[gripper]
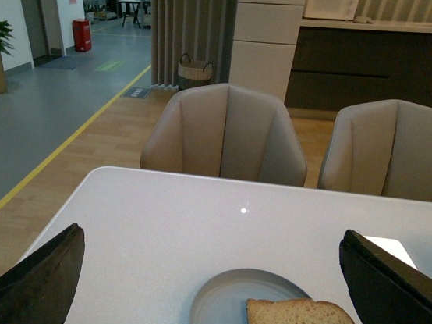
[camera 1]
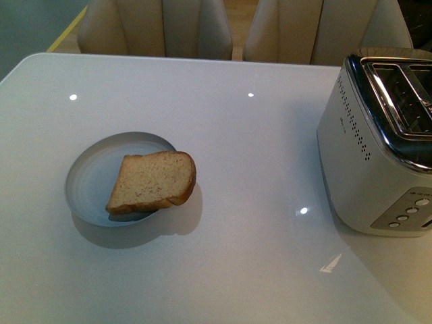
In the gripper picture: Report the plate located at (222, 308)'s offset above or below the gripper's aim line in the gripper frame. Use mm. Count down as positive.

347

